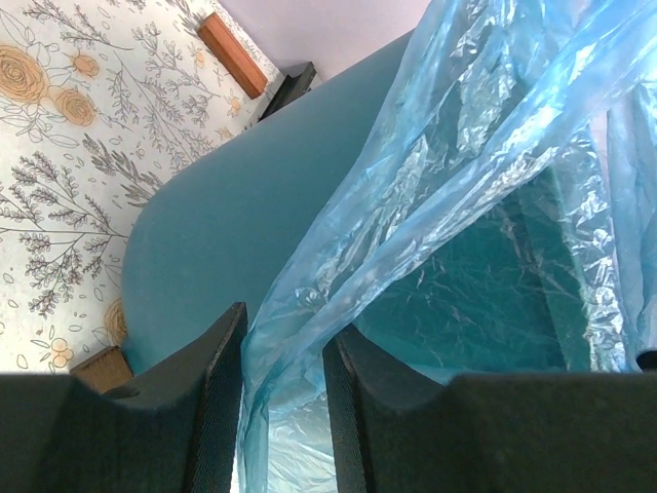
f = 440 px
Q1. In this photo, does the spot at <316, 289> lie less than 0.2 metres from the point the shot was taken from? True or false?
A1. true

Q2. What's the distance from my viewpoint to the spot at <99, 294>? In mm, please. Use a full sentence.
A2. Looking through the camera, the spot at <99, 294> is about 287 millimetres away.

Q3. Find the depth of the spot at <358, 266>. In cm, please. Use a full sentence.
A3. The estimated depth of the spot at <358, 266> from the camera is 11.5 centimetres.

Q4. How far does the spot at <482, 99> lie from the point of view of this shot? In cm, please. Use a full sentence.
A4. In camera coordinates, the spot at <482, 99> has a depth of 11.5 centimetres.

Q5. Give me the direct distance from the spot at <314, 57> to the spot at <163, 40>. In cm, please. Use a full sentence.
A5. The estimated distance from the spot at <163, 40> to the spot at <314, 57> is 20.2 centimetres.

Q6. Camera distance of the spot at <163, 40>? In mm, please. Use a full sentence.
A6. The spot at <163, 40> has a depth from the camera of 393 millimetres.

